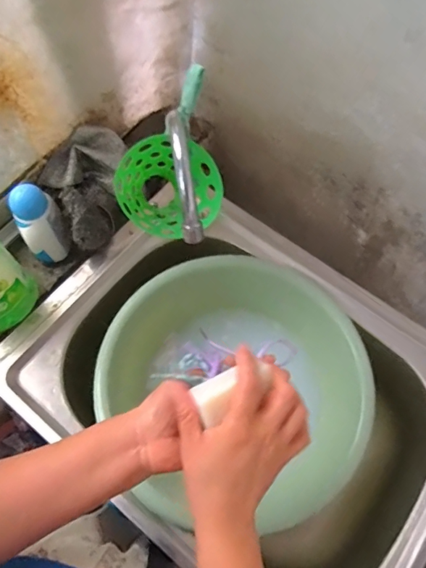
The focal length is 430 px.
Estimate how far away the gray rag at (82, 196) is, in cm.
71.2
